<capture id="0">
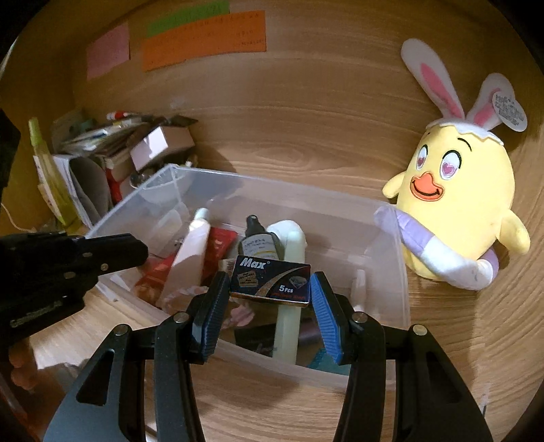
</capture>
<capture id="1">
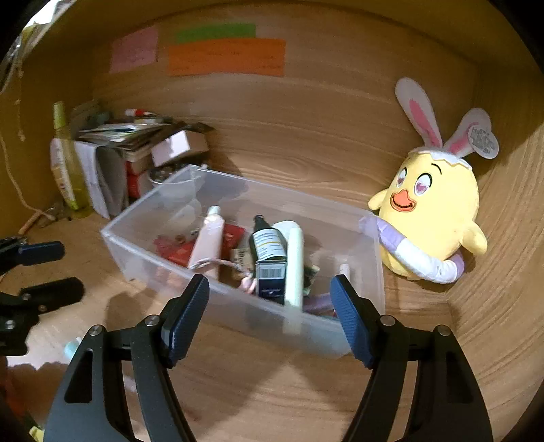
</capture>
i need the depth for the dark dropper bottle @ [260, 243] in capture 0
0.181 m
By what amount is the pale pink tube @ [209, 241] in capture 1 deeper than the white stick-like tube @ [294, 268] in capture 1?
0.042 m
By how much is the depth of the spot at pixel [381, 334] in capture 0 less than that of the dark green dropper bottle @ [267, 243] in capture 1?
0.157 m
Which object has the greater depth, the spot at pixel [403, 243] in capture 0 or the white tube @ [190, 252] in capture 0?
the white tube @ [190, 252] in capture 0
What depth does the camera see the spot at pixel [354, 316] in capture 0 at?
0.076 m
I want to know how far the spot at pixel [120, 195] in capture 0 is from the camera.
0.265 m
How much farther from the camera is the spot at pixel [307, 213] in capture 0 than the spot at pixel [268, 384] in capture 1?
0.070 m
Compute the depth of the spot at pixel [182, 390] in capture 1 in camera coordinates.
0.128 m
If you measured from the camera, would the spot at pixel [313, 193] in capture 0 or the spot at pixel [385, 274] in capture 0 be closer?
the spot at pixel [385, 274] in capture 0
